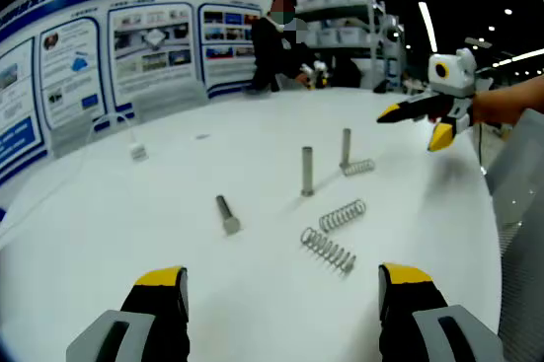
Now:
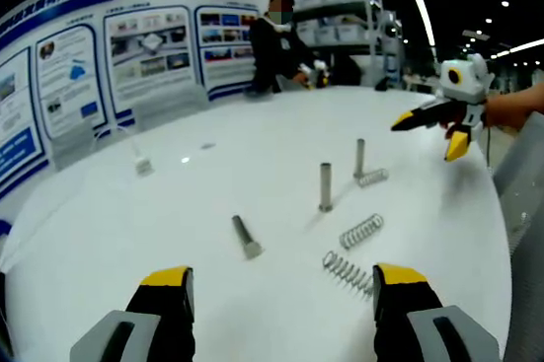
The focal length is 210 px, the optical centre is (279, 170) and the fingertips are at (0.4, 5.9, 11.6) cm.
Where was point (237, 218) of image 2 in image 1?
[221, 197]
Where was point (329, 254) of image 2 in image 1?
[307, 231]
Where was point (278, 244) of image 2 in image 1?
[259, 222]
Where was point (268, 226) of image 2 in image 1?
[250, 206]
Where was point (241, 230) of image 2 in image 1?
[223, 208]
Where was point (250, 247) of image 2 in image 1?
[229, 222]
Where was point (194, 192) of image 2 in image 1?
[185, 177]
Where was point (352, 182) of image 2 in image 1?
[338, 172]
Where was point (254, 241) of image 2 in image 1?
[233, 217]
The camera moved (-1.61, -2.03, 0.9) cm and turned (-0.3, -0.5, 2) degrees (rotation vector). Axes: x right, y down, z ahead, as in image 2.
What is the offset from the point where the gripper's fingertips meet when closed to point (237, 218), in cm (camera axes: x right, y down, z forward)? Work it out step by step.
Match in image 1: (221, 197)
Lens distortion: small
Without the rotation = (221, 197) rotated by (0.3, 0.5, -2) degrees = (224, 198)
Shift in y = 198 - 218 = -20 px
Pixels from centre = 198 - 170 = 28 px
Depth = (focal length * move down - pixels from centre * move ahead) / shift = (210 * (-2.03) - 28 * 0.9) / (-20) = (-426.3 - 25.2) / (-20) = -451.5 / (-20) = 22.6 cm
Right of the camera ≈ -4.6 cm
Down from the camera ≈ 5.3 cm
From the fingertips = (right, down, depth) - fingertips = (-4.6, 5.3, 22.6) - (0.4, 5.9, 11.6) = (-5.0, -0.6, 11.0) cm
Between the fingers? no
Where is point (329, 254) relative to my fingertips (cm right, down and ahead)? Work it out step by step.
Match in image 1: (307, 231)
Lens distortion: too large to triangulate
Depth ≈ 18.1 cm
Right of the camera ≈ 4.7 cm
Down from the camera ≈ 7.9 cm
From the fingertips = (right, down, depth) - fingertips = (4.7, 7.9, 18.1) - (0.4, 5.9, 11.6) = (4.3, 2.0, 6.5) cm
Between the fingers? no
